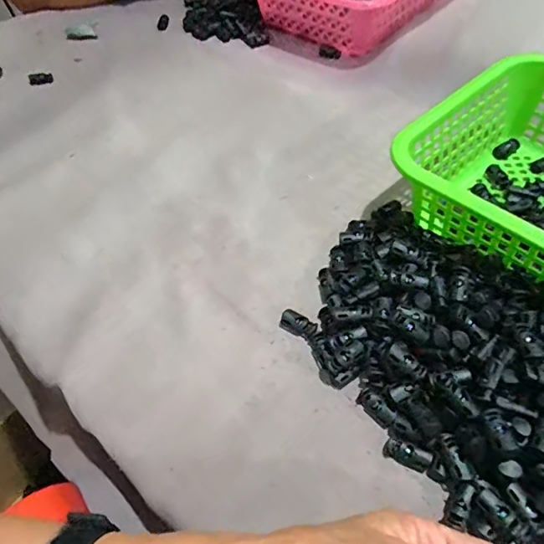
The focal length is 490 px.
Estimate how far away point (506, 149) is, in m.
0.47
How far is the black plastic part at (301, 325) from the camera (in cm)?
36.5
